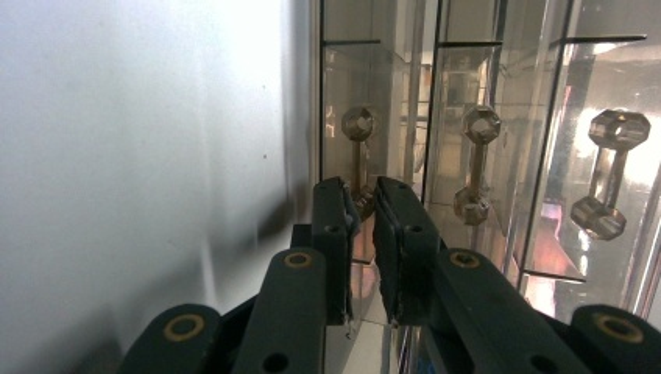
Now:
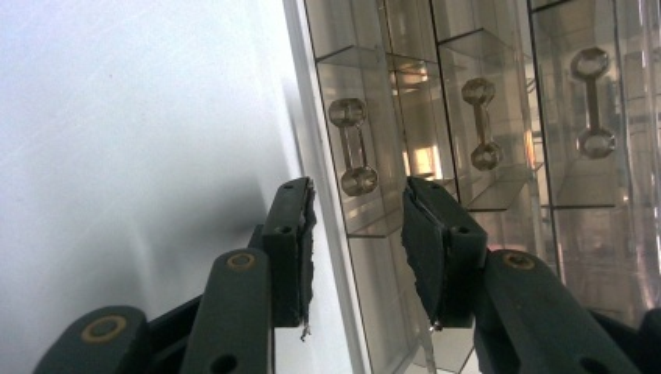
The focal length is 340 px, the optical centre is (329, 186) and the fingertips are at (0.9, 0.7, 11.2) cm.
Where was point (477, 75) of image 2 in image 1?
[484, 104]
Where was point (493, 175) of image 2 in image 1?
[477, 232]
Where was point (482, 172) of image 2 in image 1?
[463, 221]
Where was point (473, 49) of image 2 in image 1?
[485, 65]
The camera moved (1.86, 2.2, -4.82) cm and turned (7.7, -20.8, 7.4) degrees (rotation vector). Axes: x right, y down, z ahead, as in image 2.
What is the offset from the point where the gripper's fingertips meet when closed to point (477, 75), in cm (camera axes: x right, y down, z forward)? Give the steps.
Same point in image 1: (484, 104)
Lens distortion: small
Without the rotation = (484, 104) rotated by (-7.7, 20.8, -7.4) degrees = (649, 103)
Shift in x = 649 - 477 = 172 px
Pixels from centre = 649 - 329 = 320 px
Depth = (focal length · move right - pixels from centre · move ahead) / shift = (340 · 1.86 - 320 · (-4.82)) / 172 = (632.4 - (-1542.4)) / 172 = 2174.8 / 172 = 12.6 cm
Right of the camera = (x - centre x) · depth / focal length = (477 - 329) · 12.6 / 340 = 5.5 cm
Down from the camera = (y - centre y) · depth / focal length = (75 - 186) · 12.6 / 340 = -4.1 cm
From the fingertips = (right, down, depth) - fingertips = (5.5, -4.1, 12.6) - (0.9, 0.7, 11.2) = (4.6, -4.8, 1.4) cm
Would the fingertips close on that exact spot? no
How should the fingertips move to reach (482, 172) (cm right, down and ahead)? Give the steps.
Same point in image 1: (463, 221)
Lens distortion: small
Without the rotation = (463, 221) rotated by (-7.7, 20.8, -7.4) degrees = (653, 252)
Shift in x = 653 - 482 = 171 px
Pixels from centre = 653 - 329 = 324 px
Depth = (focal length · move right - pixels from centre · move ahead) / shift = (340 · 1.86 - 324 · (-4.82)) / 171 = (632.4 - (-1561.68)) / 171 = 2194.08 / 171 = 12.8 cm
Right of the camera = (x - centre x) · depth / focal length = (482 - 329) · 12.8 / 340 = 5.8 cm
Down from the camera = (y - centre y) · depth / focal length = (172 - 186) · 12.8 / 340 = -0.5 cm
From the fingertips = (right, down, depth) - fingertips = (5.8, -0.5, 12.8) - (0.9, 0.7, 11.2) = (4.9, -1.2, 1.6) cm
Would the fingertips close on that exact spot? no
